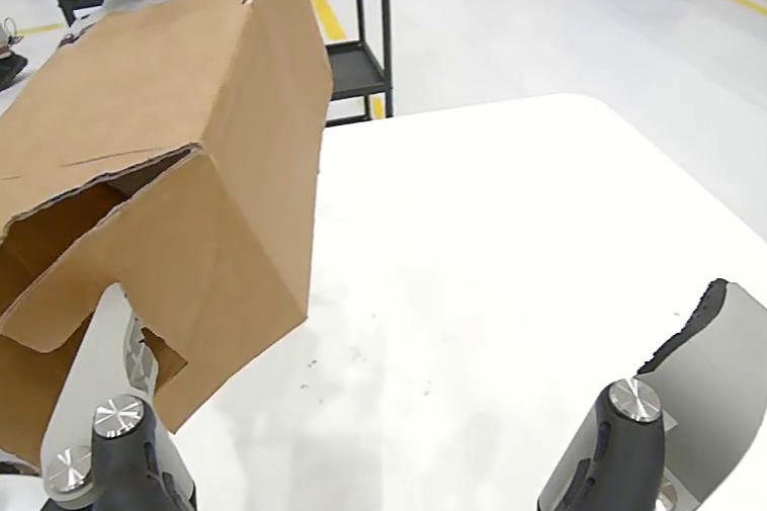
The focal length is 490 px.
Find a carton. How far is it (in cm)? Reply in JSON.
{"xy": [158, 156], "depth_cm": 12.1}
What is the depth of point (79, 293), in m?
0.124
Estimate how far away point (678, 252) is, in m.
0.439
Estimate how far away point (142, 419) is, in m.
0.085
